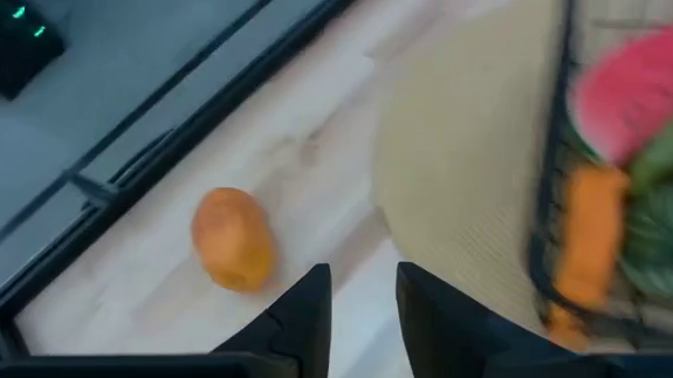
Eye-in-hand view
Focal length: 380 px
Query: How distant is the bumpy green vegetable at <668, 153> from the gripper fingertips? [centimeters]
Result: around 25.2 centimeters
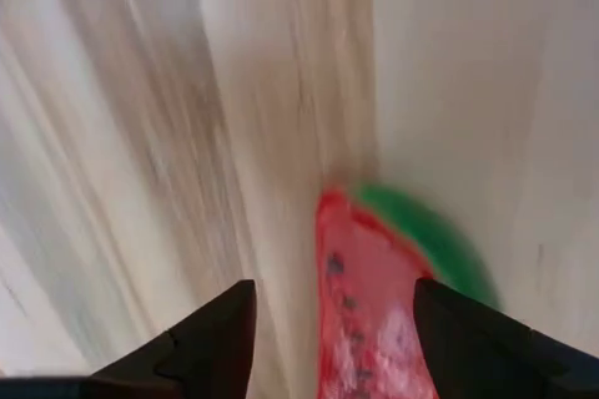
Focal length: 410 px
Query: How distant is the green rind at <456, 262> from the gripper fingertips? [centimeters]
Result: around 5.6 centimeters
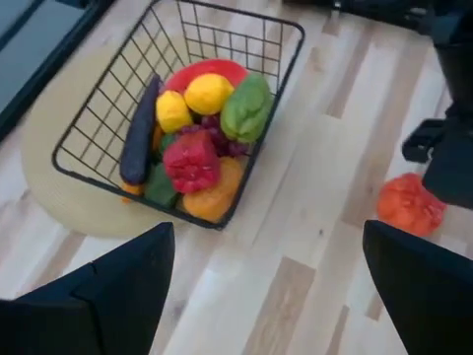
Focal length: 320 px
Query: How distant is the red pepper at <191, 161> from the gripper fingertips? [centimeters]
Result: around 26.6 centimeters
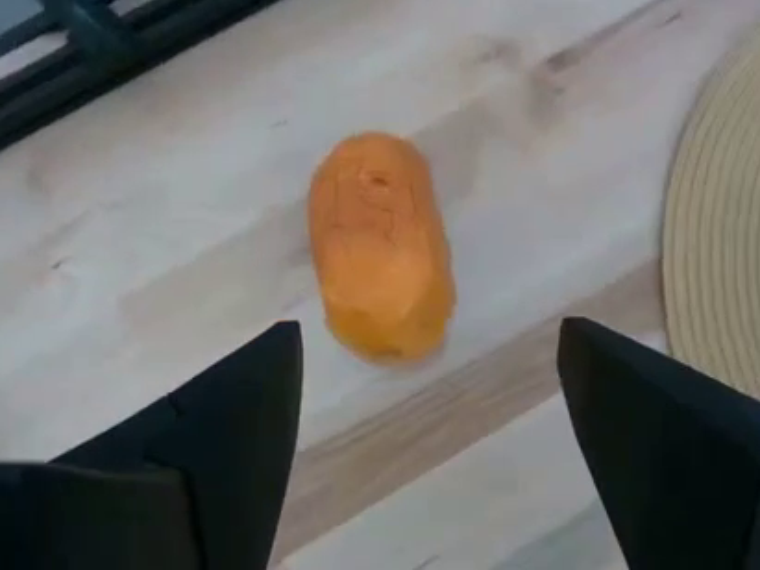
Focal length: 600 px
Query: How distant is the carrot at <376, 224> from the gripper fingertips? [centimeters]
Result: around 10.9 centimeters
